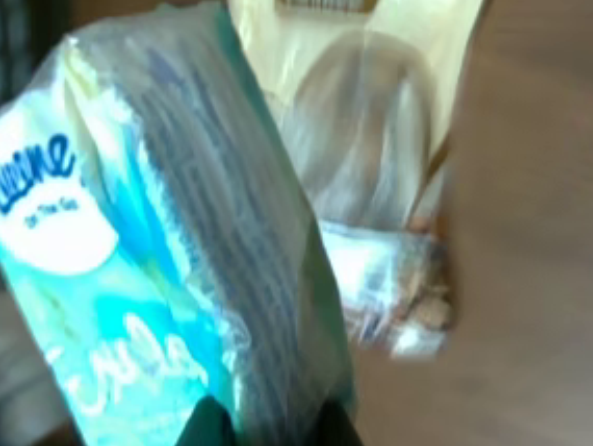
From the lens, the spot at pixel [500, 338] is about 13.3 inches away.
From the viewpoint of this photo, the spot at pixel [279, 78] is 13.6 inches away.
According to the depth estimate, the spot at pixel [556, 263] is 12.1 inches from the camera.
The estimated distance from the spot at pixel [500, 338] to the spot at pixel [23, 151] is 11.5 inches.
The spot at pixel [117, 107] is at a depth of 3.1 inches.
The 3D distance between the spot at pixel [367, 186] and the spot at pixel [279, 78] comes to 2.9 inches.
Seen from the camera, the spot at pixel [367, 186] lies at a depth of 13.0 inches.
